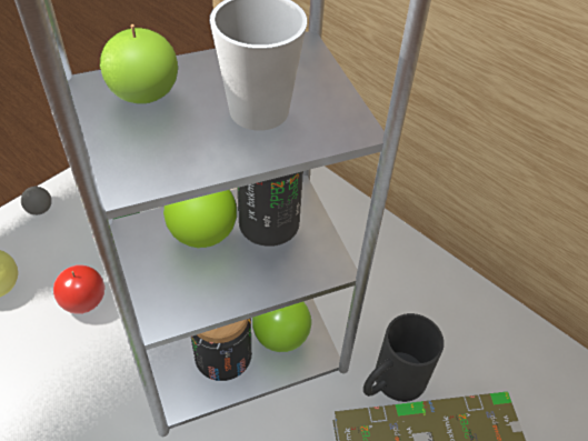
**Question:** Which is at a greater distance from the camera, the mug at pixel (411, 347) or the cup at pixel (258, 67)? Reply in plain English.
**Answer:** I think the mug.

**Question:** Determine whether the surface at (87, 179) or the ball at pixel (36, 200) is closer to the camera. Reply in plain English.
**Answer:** Closer: the surface at (87, 179)

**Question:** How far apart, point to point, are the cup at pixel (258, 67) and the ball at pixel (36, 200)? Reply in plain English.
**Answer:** They're about 59.2 centimeters apart.

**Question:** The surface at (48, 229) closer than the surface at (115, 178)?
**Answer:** no

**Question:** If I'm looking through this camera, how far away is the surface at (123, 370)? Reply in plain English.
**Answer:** Somewhere near 79.7 centimeters.

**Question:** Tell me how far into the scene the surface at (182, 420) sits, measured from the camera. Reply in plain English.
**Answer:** Roughly 75.0 centimeters from the viewpoint.

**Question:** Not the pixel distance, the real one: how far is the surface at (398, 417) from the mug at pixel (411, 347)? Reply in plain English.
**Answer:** Looks like 9.6 centimeters.

